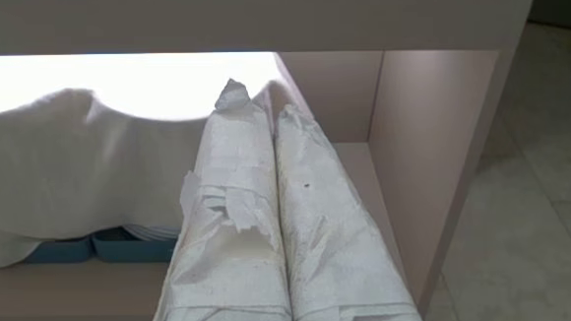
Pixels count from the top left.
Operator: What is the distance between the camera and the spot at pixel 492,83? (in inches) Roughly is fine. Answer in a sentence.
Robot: Measured from the camera, the spot at pixel 492,83 is 25 in away.
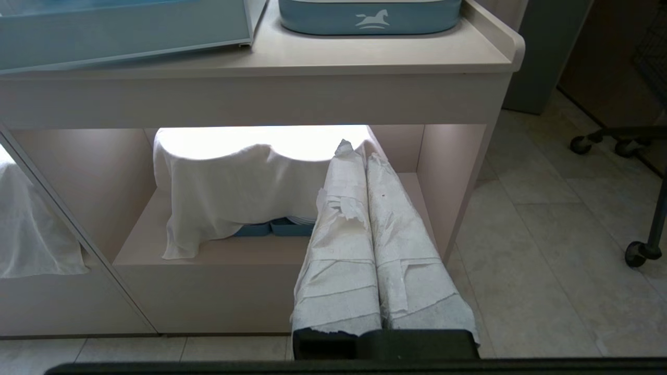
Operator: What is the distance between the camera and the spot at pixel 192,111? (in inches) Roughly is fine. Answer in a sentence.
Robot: Measured from the camera, the spot at pixel 192,111 is 22 in away.
